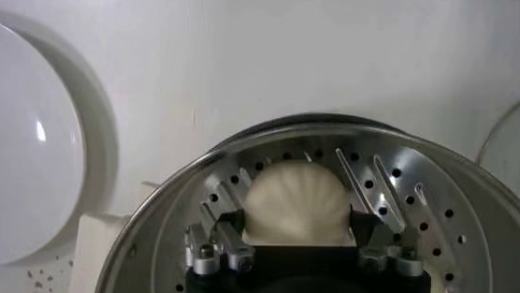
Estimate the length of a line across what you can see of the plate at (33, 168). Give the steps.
Real span ≈ 26.4 cm
Opposite edges: (32, 48), (32, 252)
Span in the image = 252 - 48 = 204 px
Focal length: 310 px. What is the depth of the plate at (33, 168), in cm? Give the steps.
Depth = focal length * real span / span in the image = 310 * 26.4 / 204 = 40.1 cm
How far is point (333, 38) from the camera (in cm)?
36.8
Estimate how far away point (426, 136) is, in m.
0.381
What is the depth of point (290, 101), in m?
0.380
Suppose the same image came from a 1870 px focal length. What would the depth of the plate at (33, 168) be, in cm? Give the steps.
Depth = focal length * real span / span in the image = 1870 * 26.4 / 204 = 242.0 cm
